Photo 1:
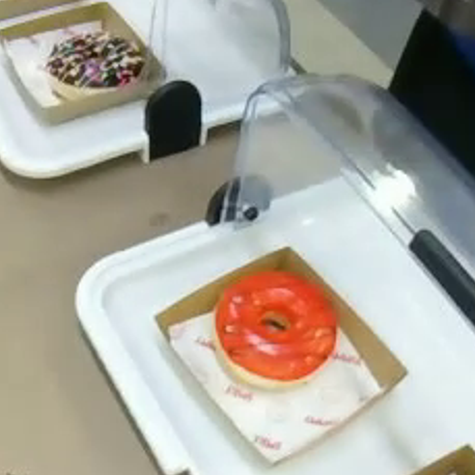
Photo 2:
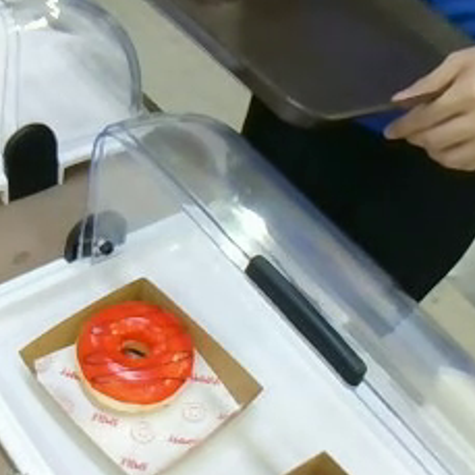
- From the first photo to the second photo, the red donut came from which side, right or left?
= right
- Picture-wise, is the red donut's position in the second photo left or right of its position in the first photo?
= left
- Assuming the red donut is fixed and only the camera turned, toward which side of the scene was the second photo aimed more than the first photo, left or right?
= right
